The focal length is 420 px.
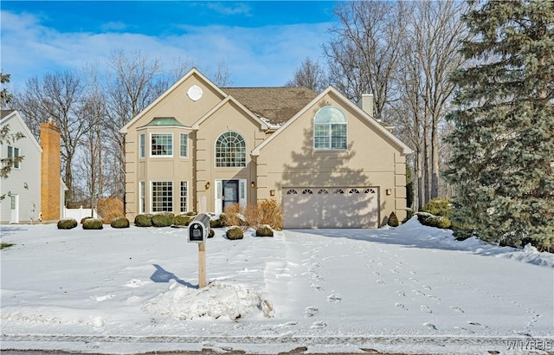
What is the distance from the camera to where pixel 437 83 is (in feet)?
93.5

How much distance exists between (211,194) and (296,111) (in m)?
7.05

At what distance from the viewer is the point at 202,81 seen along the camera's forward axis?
24.7 m

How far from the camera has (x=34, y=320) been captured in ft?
19.5

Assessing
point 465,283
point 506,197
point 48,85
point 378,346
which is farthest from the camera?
point 48,85

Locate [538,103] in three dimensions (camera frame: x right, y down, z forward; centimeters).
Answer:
(738, -209, 1184)

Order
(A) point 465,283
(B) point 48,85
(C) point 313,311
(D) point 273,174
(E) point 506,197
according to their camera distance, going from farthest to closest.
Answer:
(B) point 48,85 > (D) point 273,174 > (E) point 506,197 > (A) point 465,283 > (C) point 313,311

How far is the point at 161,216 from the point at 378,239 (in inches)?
393

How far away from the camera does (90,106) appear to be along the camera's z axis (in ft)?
127

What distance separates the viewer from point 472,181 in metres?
12.7

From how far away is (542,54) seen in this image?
11469mm

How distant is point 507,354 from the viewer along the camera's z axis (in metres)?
4.73

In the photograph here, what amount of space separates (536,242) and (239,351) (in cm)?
1011

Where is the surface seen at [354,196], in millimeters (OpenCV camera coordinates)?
(3895, 936, 21125)

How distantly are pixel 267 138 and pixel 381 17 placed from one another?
16361 mm

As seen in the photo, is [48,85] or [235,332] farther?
[48,85]

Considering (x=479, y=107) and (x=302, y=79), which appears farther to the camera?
(x=302, y=79)

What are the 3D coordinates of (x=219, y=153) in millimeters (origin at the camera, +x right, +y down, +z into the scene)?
(-3191, -1320, 23297)

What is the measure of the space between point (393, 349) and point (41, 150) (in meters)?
29.2

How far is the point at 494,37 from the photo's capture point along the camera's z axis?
12.5 m

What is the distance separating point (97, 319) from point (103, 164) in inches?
1604

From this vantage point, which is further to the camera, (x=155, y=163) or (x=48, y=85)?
(x=48, y=85)

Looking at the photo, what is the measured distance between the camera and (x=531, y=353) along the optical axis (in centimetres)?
476
